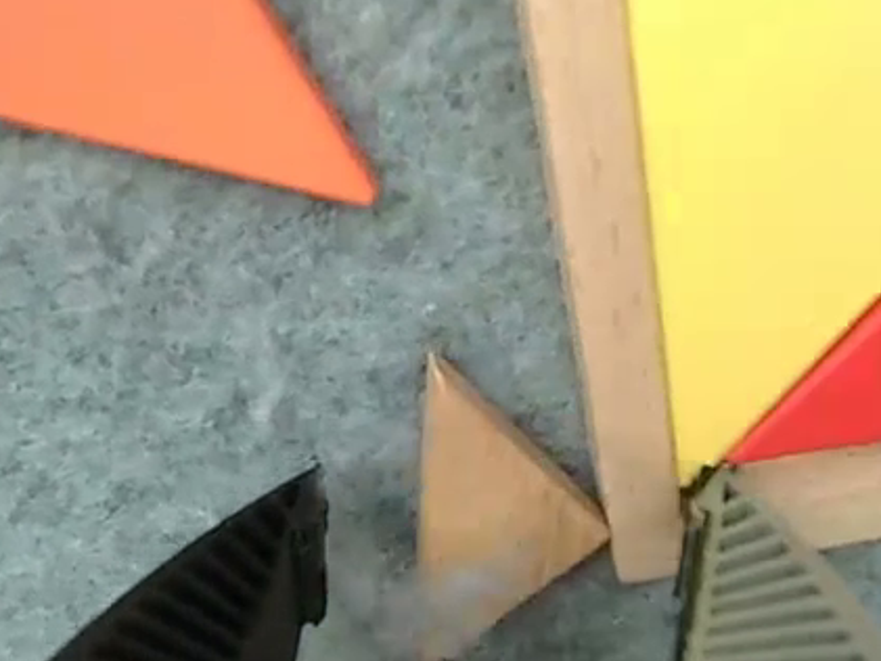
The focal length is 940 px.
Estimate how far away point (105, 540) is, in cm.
12.8
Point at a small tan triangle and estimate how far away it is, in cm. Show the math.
Location: (488, 509)
Edges: (419, 508), (599, 508)
Size in the image = 599 - 419 = 180 px
True size ≈ 2.3 cm
Distance from the camera = focal length · true size / size in the image = 940 · 2.3 / 180 = 12.0 cm
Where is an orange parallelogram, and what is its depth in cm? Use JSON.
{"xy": [68, 5], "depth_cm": 8.9}
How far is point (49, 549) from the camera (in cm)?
12.8
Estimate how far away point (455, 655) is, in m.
0.133
